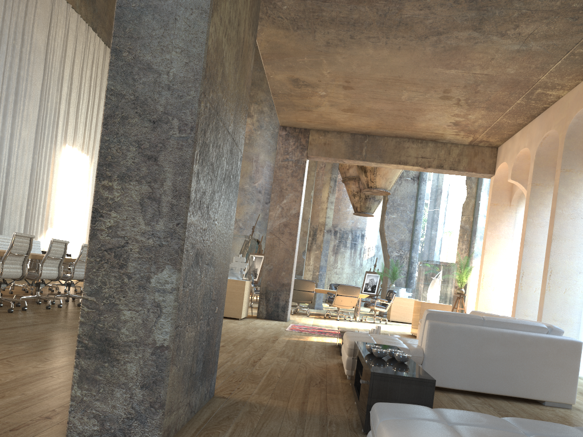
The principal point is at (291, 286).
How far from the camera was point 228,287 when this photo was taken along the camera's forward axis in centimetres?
908

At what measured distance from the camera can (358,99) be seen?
8056 millimetres

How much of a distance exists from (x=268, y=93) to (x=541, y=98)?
1858 cm

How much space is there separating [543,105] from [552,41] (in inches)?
76.9

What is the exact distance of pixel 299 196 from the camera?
991cm

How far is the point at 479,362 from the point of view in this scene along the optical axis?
444cm

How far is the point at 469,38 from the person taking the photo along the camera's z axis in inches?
228

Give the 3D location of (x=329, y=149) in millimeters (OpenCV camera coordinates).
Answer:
(746, -2686, 9864)

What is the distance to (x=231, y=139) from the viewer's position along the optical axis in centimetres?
296

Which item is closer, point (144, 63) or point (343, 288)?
point (144, 63)

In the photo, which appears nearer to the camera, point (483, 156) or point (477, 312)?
point (477, 312)

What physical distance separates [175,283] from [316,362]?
3.28 meters

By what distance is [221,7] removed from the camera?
2.39 m

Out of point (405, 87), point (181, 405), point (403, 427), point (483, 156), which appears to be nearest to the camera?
point (403, 427)

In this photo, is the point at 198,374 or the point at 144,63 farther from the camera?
the point at 198,374

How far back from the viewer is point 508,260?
9.70 meters

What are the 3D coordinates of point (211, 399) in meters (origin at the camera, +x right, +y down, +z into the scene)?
(-0.52, 0.74, 3.27)

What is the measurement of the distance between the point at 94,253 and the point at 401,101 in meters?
6.81

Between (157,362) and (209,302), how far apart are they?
27.7 inches

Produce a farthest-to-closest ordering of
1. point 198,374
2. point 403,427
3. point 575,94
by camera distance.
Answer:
point 575,94
point 198,374
point 403,427

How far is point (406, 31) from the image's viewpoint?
18.9ft

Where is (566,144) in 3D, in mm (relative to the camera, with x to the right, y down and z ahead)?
(3744, -1935, 6819)

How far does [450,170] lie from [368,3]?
504cm
